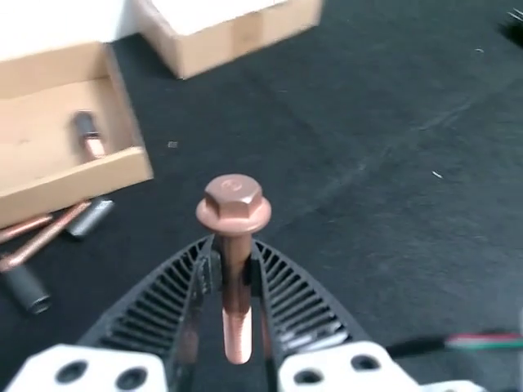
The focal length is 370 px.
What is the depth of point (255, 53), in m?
0.389
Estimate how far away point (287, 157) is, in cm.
32.8
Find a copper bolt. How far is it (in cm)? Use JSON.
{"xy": [234, 209], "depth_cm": 10.9}
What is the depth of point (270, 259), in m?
0.114
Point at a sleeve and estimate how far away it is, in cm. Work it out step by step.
Location: (94, 216)
Edges: (72, 235), (108, 199)
Apparent size = √((108 − 72)² + (235 − 199)²) = 51 px
True size ≈ 3.6 cm
Depth = focal length × true size / apparent size = 370 × 3.6 / 51 = 26.1 cm
